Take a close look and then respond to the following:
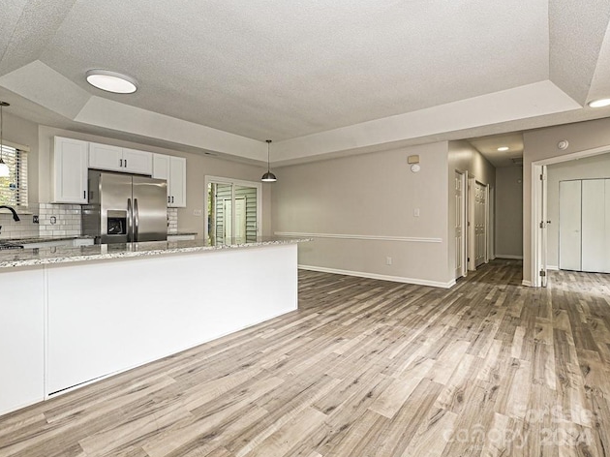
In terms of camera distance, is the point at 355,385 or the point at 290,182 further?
the point at 290,182

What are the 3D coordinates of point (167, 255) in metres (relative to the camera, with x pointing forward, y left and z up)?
(2.68, 1.15, -0.22)

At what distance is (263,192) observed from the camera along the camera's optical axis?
24.9 ft

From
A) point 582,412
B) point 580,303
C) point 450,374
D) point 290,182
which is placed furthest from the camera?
point 290,182

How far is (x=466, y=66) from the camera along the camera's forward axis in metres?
3.32

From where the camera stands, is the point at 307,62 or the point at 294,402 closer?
the point at 294,402

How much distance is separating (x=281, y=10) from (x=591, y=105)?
3586 mm

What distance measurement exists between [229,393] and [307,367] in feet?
2.07

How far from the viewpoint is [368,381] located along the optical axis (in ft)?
7.38

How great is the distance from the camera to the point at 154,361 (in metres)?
2.56

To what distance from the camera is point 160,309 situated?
263cm

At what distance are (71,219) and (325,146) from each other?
13.8 ft

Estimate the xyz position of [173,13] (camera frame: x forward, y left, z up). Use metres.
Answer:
(2.47, 1.01, 1.66)

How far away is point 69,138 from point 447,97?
5.01 m

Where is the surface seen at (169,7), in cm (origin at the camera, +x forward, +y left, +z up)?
(239, 101, 166)

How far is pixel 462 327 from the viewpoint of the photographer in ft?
11.0

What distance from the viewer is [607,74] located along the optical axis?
113 inches

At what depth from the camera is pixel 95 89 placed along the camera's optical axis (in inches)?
153

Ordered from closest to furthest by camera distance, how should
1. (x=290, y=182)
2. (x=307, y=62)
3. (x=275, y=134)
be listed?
(x=307, y=62) < (x=275, y=134) < (x=290, y=182)

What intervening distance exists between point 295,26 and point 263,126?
9.60 feet

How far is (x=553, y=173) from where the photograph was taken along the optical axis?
6.85m

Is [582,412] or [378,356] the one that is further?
[378,356]

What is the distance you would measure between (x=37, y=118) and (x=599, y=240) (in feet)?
31.6
